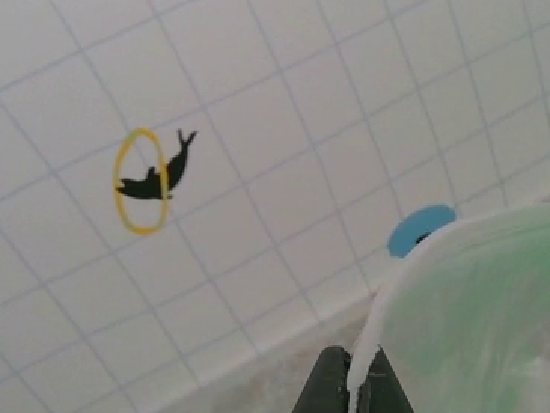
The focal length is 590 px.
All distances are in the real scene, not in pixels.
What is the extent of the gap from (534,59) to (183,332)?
1.605 ft

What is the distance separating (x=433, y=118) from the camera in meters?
0.622

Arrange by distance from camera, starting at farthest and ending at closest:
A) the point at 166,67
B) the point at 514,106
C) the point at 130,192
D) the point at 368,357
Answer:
the point at 514,106, the point at 130,192, the point at 166,67, the point at 368,357

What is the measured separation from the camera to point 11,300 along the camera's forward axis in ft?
2.005

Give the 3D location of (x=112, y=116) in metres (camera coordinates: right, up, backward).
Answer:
(-0.147, 0.082, -0.556)

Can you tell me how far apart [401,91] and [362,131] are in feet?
0.193

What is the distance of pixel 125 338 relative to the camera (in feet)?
2.154

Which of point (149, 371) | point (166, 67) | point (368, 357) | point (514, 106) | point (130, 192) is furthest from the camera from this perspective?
point (149, 371)

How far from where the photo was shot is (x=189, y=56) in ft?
1.793

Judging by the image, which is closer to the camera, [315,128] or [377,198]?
[315,128]

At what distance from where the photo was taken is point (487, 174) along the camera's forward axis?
665 mm

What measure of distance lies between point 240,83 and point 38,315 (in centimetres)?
30.8

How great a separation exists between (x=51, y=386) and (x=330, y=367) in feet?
2.124

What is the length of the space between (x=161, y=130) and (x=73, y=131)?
3.05 inches

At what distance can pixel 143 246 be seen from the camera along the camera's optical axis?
24.25 inches

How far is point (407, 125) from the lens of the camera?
62.0 centimetres

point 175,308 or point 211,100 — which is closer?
point 211,100

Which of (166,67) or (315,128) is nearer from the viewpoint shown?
(166,67)

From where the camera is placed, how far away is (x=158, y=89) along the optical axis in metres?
0.554

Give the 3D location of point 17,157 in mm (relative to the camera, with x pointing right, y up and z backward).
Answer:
(-229, 45, -554)

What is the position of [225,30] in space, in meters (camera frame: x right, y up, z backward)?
(-0.045, 0.161, -0.543)

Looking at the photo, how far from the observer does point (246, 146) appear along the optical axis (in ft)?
1.949

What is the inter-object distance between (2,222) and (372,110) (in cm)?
37.1
